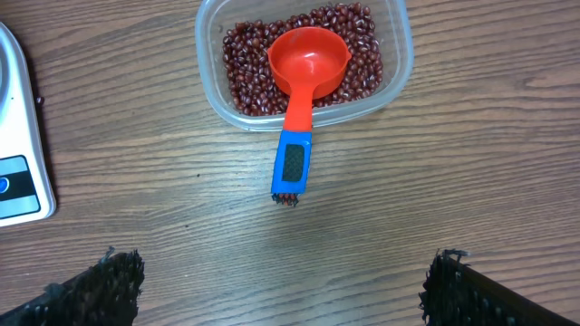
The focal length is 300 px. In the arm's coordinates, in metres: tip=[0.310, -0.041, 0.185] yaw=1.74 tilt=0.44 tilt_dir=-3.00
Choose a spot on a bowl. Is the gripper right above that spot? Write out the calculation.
Bowl: at (390, 14)
Where the gripper would land: (285, 198)
Offset right in the picture ≈ 0.080 m
Offset up in the picture ≈ 0.152 m
Picture right, in the arm's axes = (cos(yaw), sin(yaw)) = (cos(1.74), sin(1.74)) = (-0.168, 0.986)
Picture up, in the arm's axes = (-sin(yaw), cos(yaw)) = (-0.986, -0.168)
Move = offset right × picture right + offset up × picture up = 0.080 × (-0.168, 0.986) + 0.152 × (-0.986, -0.168) = (-0.163, 0.053) m
New position = tip + move = (0.310, -0.041) + (-0.163, 0.053) = (0.147, 0.012) m
Length of the move = √((-0.163)² + 0.053²) = 0.171 m
Lined up (within 0.02 m)? 0.171 ≥ 0.02, so no
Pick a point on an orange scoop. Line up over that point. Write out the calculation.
Orange scoop: at (309, 54)
Where the gripper would land: (285, 198)
Offset right in the picture ≈ 0.020 m
Offset up in the picture ≈ 0.133 m
Picture right, in the arm's axes = (cos(yaw), sin(yaw)) = (cos(1.74), sin(1.74)) = (-0.168, 0.986)
Picture up, in the arm's axes = (-sin(yaw), cos(yaw)) = (-0.986, -0.168)
Move = offset right × picture right + offset up × picture up = 0.020 × (-0.168, 0.986) + 0.133 × (-0.986, -0.168) = (-0.134, -0.003) m
New position = tip + move = (0.310, -0.041) + (-0.134, -0.003) = (0.176, -0.044) m
Length of the move = √((-0.134)² + (-0.003)²) = 0.134 m
Lined up to begin with (within 0.02 m)? 0.134 ≥ 0.02, so no
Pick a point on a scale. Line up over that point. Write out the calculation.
Scale: at (27, 195)
Where the gripper would land: (285, 198)
Offset right in the picture ≈ -0.245 m
Offset up in the picture ≈ 0.002 m
Picture right, in the arm's axes = (cos(yaw), sin(yaw)) = (cos(1.74), sin(1.74)) = (-0.168, 0.986)
Picture up, in the arm's axes = (-sin(yaw), cos(yaw)) = (-0.986, -0.168)
Move = offset right × picture right + offset up × picture up = -0.245 × (-0.168, 0.986) + 0.002 × (-0.986, -0.168) = (0.039, -0.242) m
New position = tip + move = (0.310, -0.041) + (0.039, -0.242) = (0.349, -0.283) m
Length of the move = √(0.039² + (-0.242)²) = 0.245 m
Lined up to begin with (within 0.02 m)? 0.245 ≥ 0.02, so no
